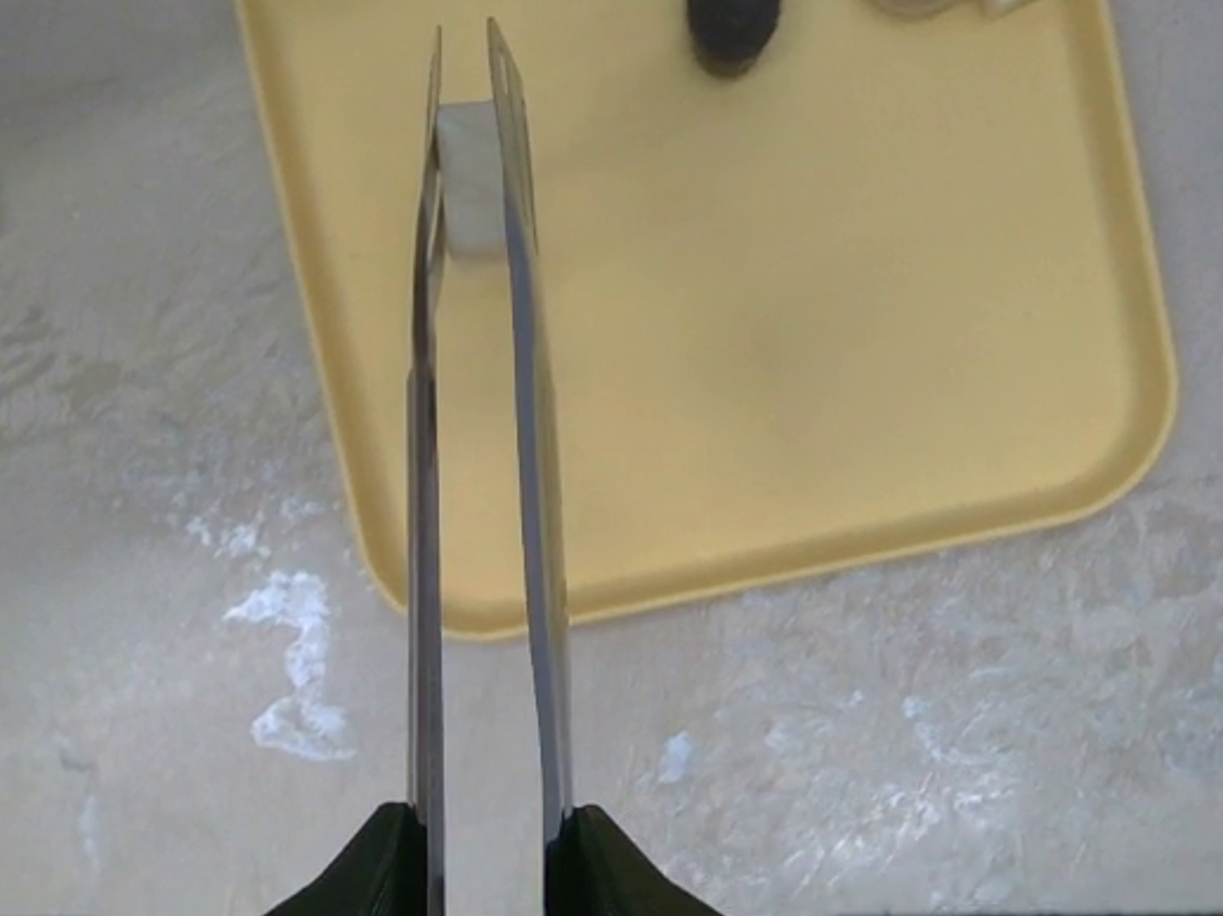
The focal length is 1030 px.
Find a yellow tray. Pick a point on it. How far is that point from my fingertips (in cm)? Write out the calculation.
Where the fingertips would meet: pixel (495, 813), depth ≈ 14.6 cm
Yellow tray: pixel (865, 352), depth ≈ 28.1 cm
Forward = object depth - fingertip depth = 28.1 - 14.6 = 13.5 cm
Right of the fingertips ≈ 10.0 cm
Down from the fingertips ≈ -9.3 cm
Distance = √(forward² + right² + down²) = √(13.5² + 10.0² + (-9.3)²) = 19.2 cm
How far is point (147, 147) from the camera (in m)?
0.305
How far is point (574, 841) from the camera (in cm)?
12.3
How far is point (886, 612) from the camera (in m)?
0.289
